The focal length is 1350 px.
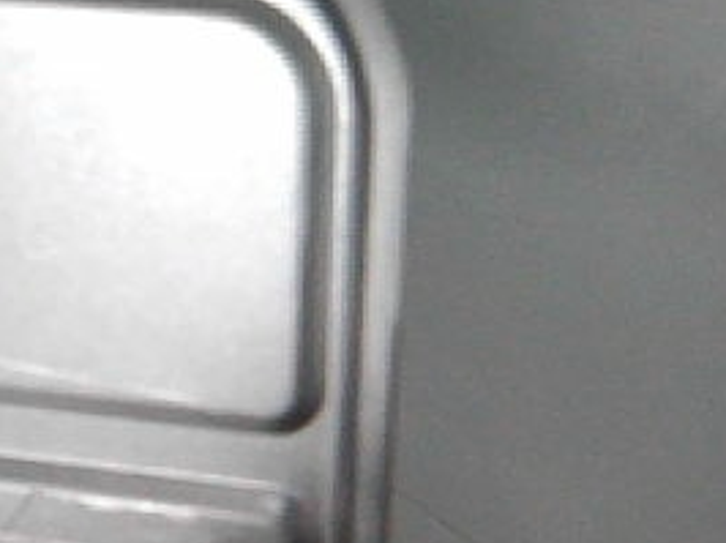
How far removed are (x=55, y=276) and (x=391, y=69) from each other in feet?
0.114

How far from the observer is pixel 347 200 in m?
0.113

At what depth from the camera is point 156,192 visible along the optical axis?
116mm

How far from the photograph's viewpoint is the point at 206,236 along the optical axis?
11.6cm

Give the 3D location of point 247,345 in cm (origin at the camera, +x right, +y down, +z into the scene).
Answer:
(-1.0, 0.6, 11.7)

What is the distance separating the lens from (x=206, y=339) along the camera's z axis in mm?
118

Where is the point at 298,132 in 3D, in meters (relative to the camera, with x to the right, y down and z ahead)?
(-0.005, -0.012, 0.114)

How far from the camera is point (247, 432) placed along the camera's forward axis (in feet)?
0.387

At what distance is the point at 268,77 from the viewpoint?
0.370 feet

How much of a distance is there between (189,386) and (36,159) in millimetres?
24

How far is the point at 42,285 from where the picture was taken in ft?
0.386

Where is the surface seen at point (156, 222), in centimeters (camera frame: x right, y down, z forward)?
(-1.8, -0.4, 11.6)

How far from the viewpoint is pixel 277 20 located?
111 millimetres

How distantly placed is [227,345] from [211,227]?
1.0 cm

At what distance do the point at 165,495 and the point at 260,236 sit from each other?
0.93 inches

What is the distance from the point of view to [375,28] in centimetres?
10.9
